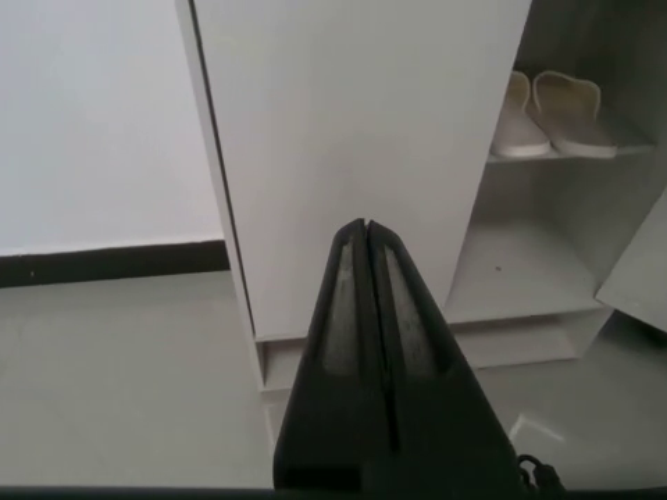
Determine whether pixel (x=505, y=389) is located at a distance greater than 1000 millimetres from the camera. (Y/N) N
Tell me which of the shelf seen at (x=630, y=145) and pixel (x=528, y=172) is more distant from the lens. Answer in a sentence. Don't guess: give none if it isn't shown. Pixel (x=528, y=172) is farther.
What is the depth value of pixel (x=316, y=259)? Give it in mm. Answer in a sentence. It's about 497 millimetres away.
